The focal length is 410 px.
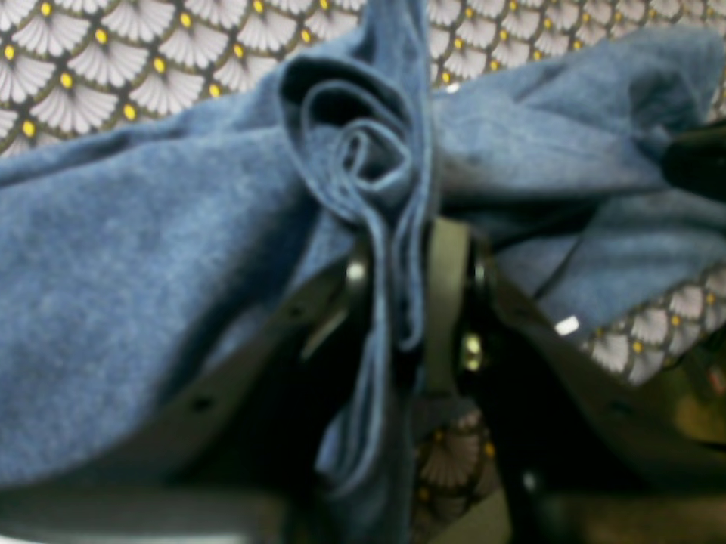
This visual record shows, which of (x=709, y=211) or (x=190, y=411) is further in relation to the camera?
(x=709, y=211)

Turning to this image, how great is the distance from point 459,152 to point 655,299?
0.469ft

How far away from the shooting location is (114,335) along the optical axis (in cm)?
13.9

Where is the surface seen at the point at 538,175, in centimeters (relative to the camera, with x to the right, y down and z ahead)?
(8.2, -4.5, 18.4)

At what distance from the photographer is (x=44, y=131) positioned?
183 millimetres

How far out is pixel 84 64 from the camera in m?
0.192

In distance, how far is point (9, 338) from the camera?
13.6 centimetres

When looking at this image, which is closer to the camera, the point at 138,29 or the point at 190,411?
the point at 190,411

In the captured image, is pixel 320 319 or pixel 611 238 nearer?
pixel 320 319

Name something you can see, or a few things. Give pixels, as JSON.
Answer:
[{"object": "T-shirt", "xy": [70, 288]}]

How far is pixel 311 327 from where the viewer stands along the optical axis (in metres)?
0.086

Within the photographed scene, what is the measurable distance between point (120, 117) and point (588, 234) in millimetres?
232

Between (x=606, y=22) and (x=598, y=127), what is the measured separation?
13.3 cm

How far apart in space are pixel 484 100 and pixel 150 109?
0.156 metres

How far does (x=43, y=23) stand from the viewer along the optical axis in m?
0.193

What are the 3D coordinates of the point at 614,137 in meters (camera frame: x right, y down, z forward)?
(0.128, -0.069, 0.197)

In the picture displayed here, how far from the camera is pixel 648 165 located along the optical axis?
0.636 ft

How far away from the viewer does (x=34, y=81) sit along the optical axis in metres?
0.187
